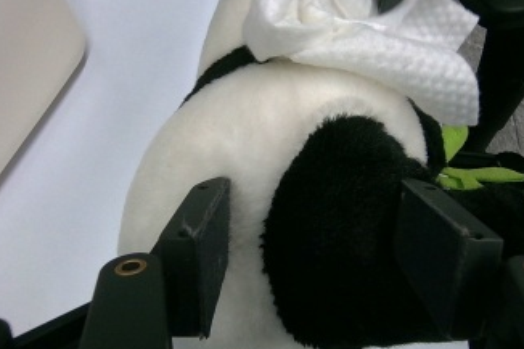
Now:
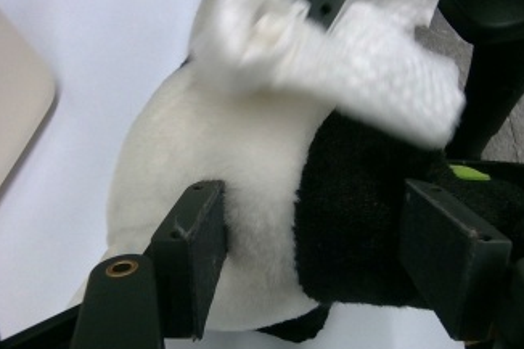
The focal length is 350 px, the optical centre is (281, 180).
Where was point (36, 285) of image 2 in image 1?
[59, 228]
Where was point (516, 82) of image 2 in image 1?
out of view
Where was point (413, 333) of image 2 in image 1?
hidden
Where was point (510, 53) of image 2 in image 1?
[521, 44]
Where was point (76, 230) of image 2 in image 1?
[98, 180]
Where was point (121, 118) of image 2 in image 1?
[145, 79]
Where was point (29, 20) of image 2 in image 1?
out of view
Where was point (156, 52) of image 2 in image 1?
[181, 20]
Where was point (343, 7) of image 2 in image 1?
out of view
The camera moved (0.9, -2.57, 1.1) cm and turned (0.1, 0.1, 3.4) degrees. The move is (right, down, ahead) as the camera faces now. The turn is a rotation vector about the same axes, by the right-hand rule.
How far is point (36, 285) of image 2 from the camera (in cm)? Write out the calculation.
Match in image 1: (59, 228)
Lens distortion: small
Corrected for the turn = (59, 228) rotated by (-0.1, -0.1, -3.4) degrees = (61, 242)
Disparity in y = 242 − 285 = -43 px
Pixels from centre = 242 − 180 = 62 px
Depth = (focal length × move down − pixels from centre × move ahead) / disparity = (350 × (-2.57) − 62 × 1.1) / (-43) = (-899.5 − 68.2) / (-43) = -967.7 / (-43) = 22.5 cm
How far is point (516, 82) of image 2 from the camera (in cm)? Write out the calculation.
Match in image 1: out of view, so can't triangulate
Depth ≈ 36.7 cm
